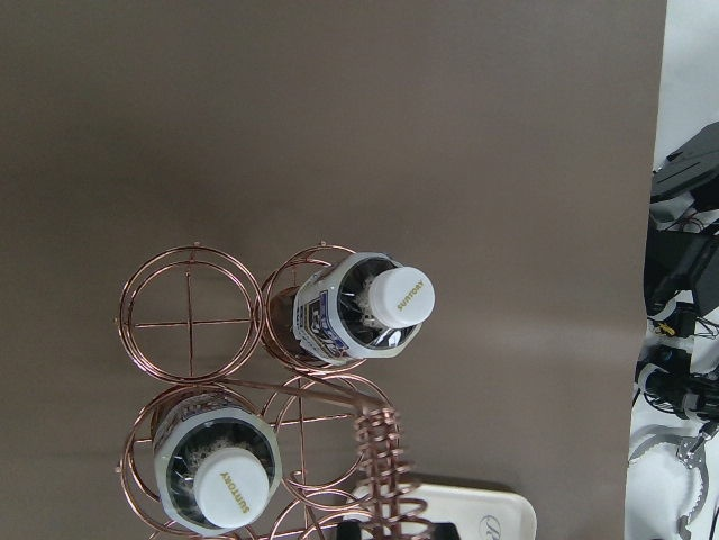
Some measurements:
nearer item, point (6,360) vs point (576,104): point (6,360)
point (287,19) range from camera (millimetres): 539
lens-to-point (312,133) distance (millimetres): 542
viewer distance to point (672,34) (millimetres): 806
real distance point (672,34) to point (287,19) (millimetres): 630
